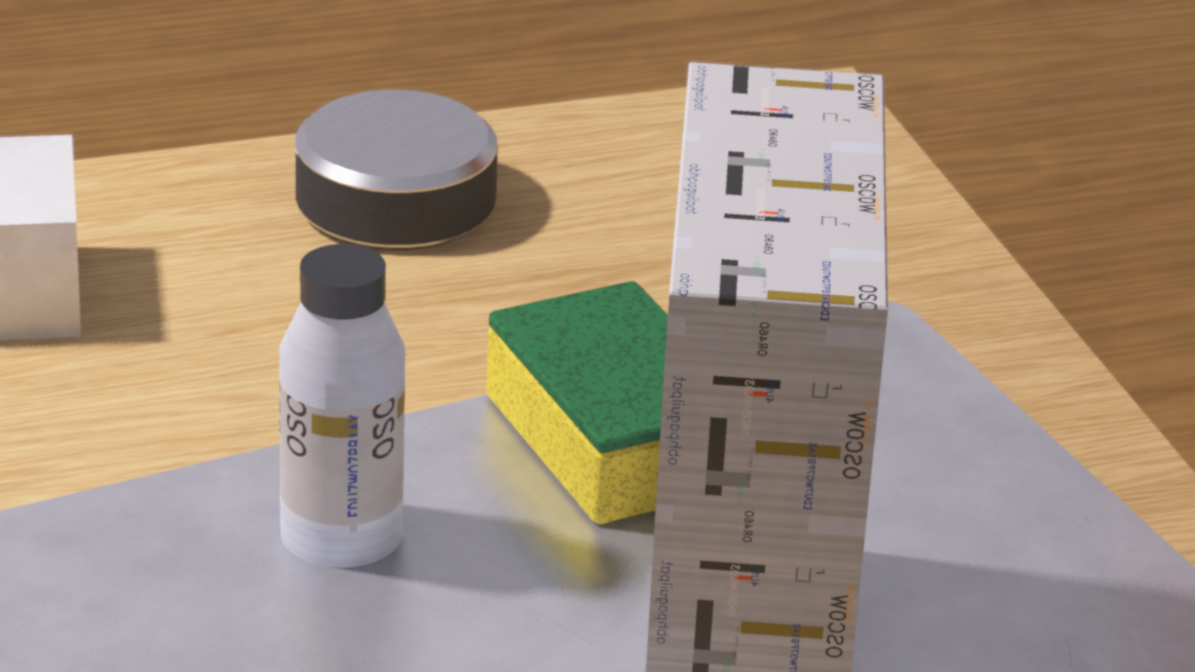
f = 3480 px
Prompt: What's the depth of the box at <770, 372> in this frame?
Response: 1.06 metres.

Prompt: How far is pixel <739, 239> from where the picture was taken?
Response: 1.07 metres.

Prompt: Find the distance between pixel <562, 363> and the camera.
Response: 1.30 metres.

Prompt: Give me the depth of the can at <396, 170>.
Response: 1.43 metres.

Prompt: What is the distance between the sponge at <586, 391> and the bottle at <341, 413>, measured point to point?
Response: 0.11 metres.

